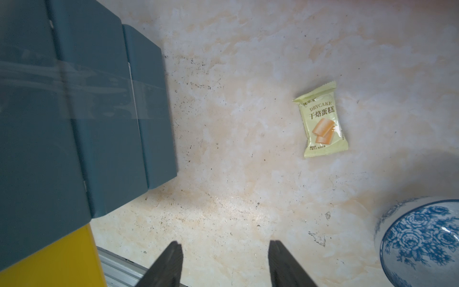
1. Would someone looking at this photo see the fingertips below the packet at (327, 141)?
Yes
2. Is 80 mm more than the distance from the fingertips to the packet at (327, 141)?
No
